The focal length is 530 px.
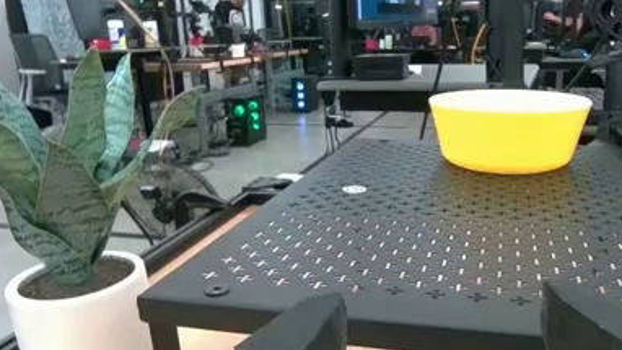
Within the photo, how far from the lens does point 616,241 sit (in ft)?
0.741

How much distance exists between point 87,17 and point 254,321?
3.935 metres

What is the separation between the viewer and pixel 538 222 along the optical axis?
0.258 m

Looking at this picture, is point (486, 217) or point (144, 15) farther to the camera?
point (144, 15)

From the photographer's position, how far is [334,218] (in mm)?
291

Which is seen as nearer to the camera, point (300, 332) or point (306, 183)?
point (300, 332)

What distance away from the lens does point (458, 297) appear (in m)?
0.191

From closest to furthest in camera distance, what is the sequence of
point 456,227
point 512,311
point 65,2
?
point 512,311
point 456,227
point 65,2

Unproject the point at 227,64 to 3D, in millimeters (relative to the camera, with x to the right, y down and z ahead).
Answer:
(-586, -795, 4002)

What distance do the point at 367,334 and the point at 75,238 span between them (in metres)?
0.288

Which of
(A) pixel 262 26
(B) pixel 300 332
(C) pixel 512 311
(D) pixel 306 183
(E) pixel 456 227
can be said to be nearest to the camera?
(B) pixel 300 332

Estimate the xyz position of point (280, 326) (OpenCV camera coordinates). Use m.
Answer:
(-0.005, 0.024, 0.084)

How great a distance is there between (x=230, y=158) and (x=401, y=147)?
3.115 m

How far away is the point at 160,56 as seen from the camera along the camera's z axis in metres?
3.678

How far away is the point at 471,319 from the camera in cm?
17.6

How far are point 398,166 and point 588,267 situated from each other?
0.211m

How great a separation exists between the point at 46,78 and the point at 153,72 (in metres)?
0.632

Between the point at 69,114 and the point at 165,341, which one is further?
the point at 69,114

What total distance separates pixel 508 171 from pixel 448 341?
0.733 ft

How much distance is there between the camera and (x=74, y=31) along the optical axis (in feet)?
12.004

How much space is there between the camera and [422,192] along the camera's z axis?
32.9 centimetres

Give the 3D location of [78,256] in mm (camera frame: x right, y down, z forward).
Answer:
(-169, 61, 414)

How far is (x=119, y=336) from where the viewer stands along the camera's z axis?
0.411 m
